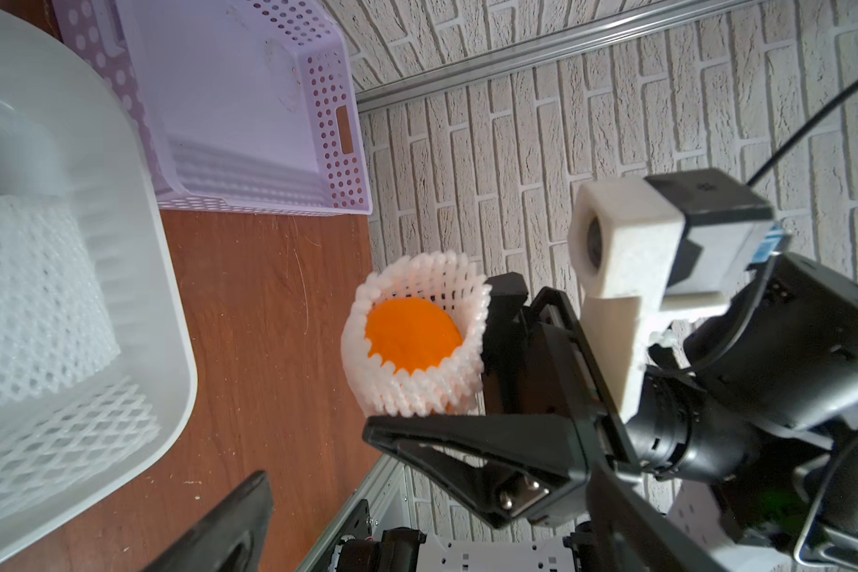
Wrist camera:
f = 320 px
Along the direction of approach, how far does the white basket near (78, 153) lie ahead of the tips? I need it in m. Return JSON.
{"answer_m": 0.169}
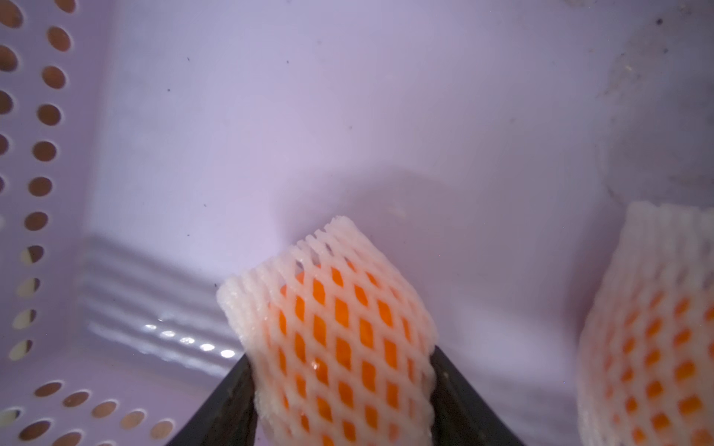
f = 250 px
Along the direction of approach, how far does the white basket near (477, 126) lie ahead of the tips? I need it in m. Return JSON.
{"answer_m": 0.053}
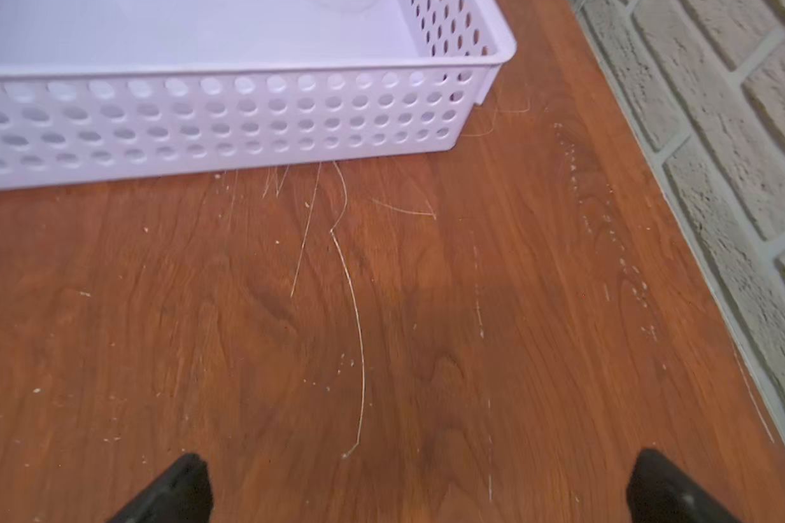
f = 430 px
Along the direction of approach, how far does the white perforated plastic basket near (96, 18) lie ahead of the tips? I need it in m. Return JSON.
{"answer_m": 0.250}
